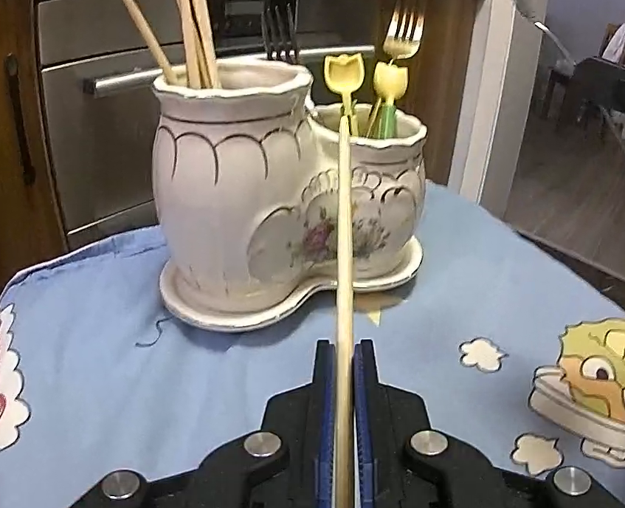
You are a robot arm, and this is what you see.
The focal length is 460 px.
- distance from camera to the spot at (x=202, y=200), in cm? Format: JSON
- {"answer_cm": 21.9}
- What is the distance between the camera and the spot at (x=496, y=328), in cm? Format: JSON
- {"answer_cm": 29.5}
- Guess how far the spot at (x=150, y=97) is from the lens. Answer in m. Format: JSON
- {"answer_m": 0.534}
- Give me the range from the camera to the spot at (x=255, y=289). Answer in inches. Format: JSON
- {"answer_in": 10.3}
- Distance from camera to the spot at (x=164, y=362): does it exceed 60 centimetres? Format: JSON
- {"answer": false}
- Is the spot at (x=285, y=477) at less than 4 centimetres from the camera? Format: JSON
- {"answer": false}
